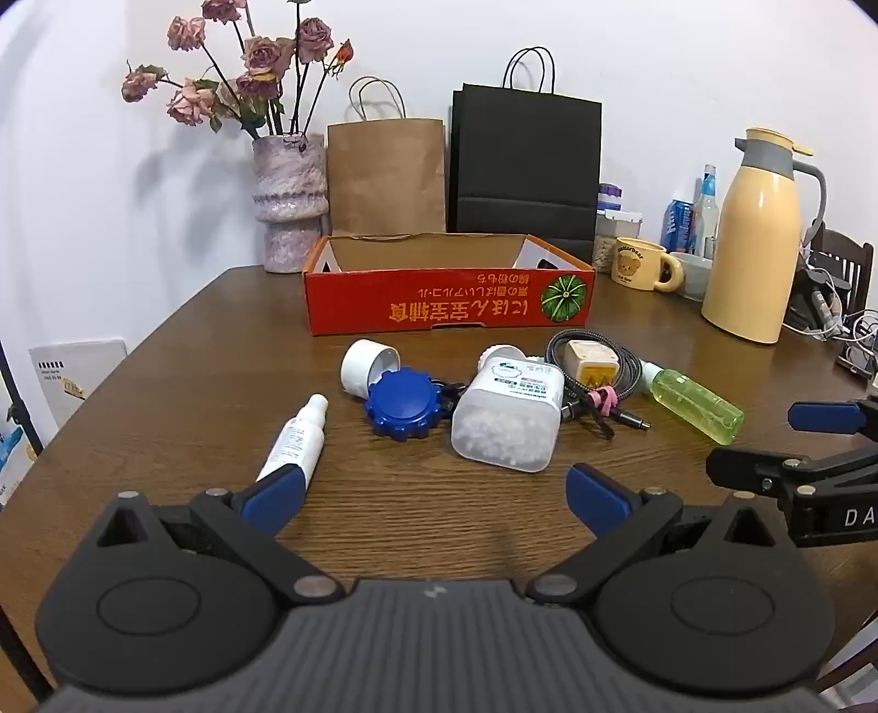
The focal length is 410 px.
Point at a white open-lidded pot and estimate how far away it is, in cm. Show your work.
Pixel: (365, 364)
Edge pixels: (343, 387), (387, 345)
Size in pixels = √((387 - 343)² + (387 - 345)²) = 61 px
Real size ≈ 4.7 cm
Depth = focal length · real size / size in pixels = 410 · 4.7 / 61 = 31.6 cm
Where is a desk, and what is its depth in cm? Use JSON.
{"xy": [164, 384], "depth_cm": 33.5}
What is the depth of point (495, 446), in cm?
25.0
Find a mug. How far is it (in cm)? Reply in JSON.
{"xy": [639, 263], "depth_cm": 63.2}
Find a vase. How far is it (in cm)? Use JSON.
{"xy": [288, 203], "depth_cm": 59.7}
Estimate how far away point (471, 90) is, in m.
0.559
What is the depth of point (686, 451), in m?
0.267
